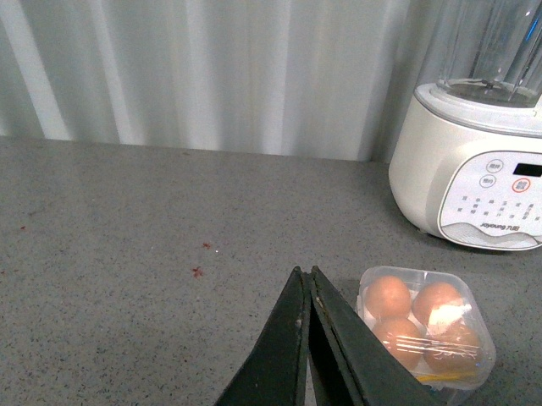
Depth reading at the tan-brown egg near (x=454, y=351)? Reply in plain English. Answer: The tan-brown egg near (x=454, y=351) sits about 10 inches away.
